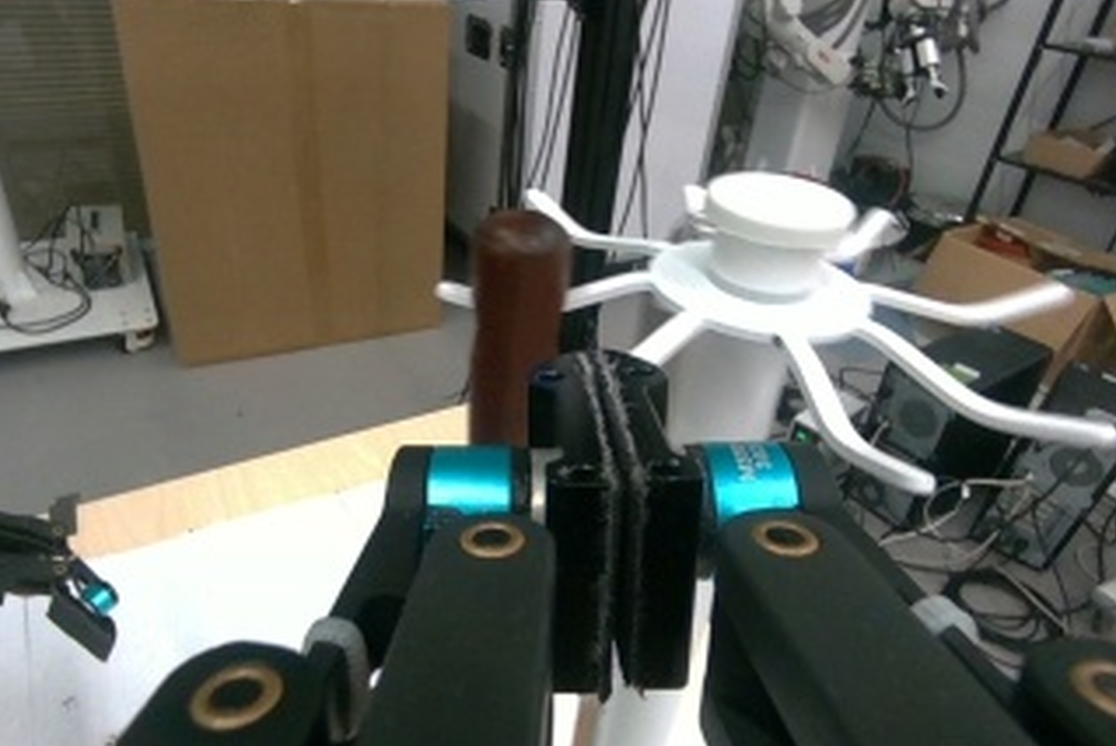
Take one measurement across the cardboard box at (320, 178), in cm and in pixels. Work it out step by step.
Real span ≈ 72.8 cm
Opposite edges: (145, 178), (446, 178)
Span in pixels = 446 − 145 = 301 px
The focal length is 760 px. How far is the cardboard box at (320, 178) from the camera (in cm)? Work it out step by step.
Distance = focal length × real span ÷ span in pixels = 760 × 72.8 ÷ 301 = 183.8 cm
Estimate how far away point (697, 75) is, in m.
2.304
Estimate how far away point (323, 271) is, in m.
2.015
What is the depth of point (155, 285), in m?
2.233
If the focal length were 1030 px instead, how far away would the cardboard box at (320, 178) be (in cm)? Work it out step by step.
Distance = focal length × real span ÷ span in pixels = 1030 × 72.8 ÷ 301 = 249.1 cm
